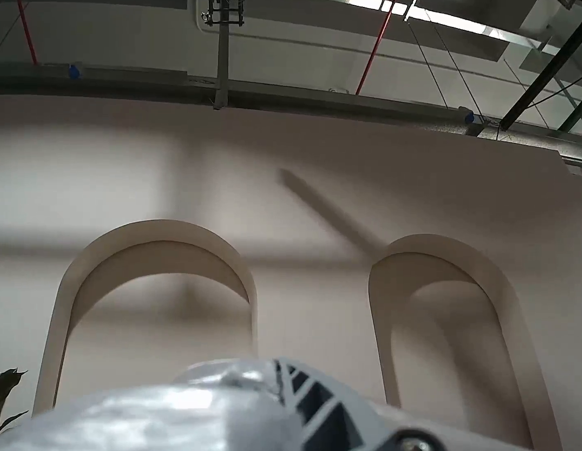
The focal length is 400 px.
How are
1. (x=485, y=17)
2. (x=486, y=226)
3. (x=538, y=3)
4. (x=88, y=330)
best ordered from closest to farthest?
(x=88, y=330) < (x=486, y=226) < (x=538, y=3) < (x=485, y=17)

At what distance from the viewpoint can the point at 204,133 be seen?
2.10 metres

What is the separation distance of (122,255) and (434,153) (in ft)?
6.00

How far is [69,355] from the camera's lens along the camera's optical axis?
4.992 ft

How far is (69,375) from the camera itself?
1476 millimetres

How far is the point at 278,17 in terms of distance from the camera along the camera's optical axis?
12.750ft

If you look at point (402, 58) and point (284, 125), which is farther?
point (402, 58)

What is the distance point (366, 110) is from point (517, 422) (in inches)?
74.92

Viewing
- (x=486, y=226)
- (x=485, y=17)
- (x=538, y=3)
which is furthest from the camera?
(x=485, y=17)

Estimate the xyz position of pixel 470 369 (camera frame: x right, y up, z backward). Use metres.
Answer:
(0.870, -0.686, -1.841)

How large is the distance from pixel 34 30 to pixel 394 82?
368.6cm

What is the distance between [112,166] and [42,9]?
2690 mm

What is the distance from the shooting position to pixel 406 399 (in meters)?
1.70

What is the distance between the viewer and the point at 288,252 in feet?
5.85

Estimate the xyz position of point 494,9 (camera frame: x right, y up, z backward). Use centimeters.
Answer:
(226.9, 241.2, -422.2)

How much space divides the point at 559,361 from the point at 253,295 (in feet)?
4.80

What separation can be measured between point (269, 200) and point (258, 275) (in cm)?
41.2

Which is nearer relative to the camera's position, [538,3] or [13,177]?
[13,177]

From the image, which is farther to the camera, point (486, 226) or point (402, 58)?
point (402, 58)

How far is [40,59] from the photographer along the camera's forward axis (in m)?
3.66

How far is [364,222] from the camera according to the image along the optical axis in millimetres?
1966

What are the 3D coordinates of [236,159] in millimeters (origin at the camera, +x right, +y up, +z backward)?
(-275, 340, -2033)

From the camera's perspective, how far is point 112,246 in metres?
1.75
